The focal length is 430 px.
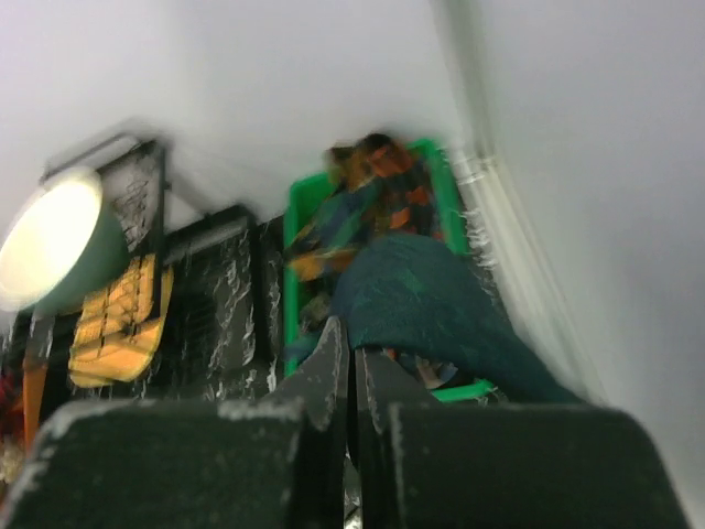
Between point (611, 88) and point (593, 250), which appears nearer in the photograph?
point (611, 88)

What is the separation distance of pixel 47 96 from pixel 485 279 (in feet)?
1.88

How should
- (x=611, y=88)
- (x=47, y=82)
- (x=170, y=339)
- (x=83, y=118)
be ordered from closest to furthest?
(x=611, y=88) < (x=47, y=82) < (x=83, y=118) < (x=170, y=339)

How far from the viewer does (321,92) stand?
0.56m

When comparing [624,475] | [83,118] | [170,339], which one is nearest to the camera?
[624,475]

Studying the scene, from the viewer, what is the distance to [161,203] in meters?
0.53

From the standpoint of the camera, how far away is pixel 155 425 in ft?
0.11

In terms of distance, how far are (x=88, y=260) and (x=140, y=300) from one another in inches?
2.57

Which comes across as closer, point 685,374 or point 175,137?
point 685,374

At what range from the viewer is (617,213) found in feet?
1.15

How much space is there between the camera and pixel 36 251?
0.47 metres

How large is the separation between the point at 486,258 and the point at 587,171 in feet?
0.76

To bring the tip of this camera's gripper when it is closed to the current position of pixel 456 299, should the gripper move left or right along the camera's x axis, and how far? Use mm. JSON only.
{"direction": "right", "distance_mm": 33}

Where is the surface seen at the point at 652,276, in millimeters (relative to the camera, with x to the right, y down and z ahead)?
(228, 5, 329)

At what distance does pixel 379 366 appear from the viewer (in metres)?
0.10

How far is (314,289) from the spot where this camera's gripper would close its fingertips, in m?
0.49

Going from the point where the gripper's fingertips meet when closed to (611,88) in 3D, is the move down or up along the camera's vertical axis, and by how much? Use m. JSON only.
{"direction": "up", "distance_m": 0.146}

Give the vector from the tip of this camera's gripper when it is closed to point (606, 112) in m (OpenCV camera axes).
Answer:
(0.187, -0.136, 0.168)

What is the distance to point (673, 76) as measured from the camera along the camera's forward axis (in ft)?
0.80

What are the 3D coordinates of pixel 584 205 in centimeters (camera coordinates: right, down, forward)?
(21.4, -6.0, 40.3)

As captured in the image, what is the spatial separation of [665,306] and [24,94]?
66.4 centimetres

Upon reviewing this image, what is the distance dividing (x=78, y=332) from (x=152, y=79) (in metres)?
0.30

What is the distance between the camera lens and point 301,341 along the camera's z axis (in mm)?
583

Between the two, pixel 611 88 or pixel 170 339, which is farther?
pixel 170 339

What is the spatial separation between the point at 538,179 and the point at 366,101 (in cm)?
24.8

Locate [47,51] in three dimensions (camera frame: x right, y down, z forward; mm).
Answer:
(-321, -226, 443)

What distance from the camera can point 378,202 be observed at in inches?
23.20
